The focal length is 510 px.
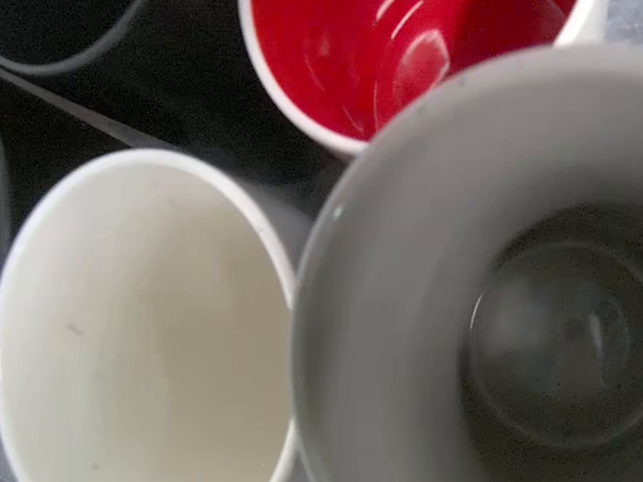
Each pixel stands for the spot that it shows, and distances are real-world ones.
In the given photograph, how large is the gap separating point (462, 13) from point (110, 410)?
16.3 centimetres

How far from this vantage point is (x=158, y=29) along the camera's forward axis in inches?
5.25

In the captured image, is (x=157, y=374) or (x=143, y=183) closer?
(x=143, y=183)

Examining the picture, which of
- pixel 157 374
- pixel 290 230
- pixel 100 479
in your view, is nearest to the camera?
pixel 290 230

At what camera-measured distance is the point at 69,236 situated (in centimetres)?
12.9

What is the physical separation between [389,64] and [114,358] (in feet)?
0.427

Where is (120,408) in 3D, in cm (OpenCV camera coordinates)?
(-5.0, 4.1, 13.7)

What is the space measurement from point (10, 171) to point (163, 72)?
0.040 meters

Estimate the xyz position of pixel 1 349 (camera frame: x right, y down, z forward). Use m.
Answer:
(-0.069, 0.024, 0.128)

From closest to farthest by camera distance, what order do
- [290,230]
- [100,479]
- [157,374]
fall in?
[290,230], [100,479], [157,374]

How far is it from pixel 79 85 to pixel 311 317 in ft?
0.324

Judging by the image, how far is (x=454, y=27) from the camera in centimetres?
18.9

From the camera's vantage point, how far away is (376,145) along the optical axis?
0.075 meters

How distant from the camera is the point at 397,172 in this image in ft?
0.252

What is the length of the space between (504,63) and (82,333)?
0.115 metres

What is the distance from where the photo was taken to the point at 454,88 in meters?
0.069

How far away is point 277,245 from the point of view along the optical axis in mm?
97

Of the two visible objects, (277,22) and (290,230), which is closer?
(290,230)

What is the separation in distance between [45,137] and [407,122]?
11.0 centimetres

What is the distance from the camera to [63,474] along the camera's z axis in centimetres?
12.2

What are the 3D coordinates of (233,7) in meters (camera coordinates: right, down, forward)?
(-0.019, -0.052, 0.143)

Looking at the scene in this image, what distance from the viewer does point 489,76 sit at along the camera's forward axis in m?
0.068
